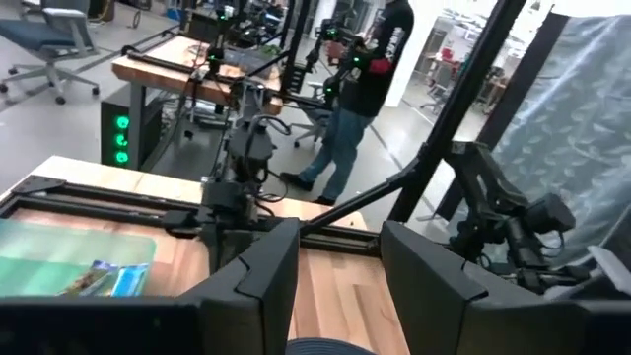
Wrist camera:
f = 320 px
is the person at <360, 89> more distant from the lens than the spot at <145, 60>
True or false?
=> true
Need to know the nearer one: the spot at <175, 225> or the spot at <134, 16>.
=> the spot at <175, 225>
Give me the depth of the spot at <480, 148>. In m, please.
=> approximately 0.85 meters
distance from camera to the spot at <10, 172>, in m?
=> approximately 1.81 meters
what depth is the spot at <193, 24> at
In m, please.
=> approximately 2.64 meters
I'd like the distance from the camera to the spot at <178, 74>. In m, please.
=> approximately 1.52 meters
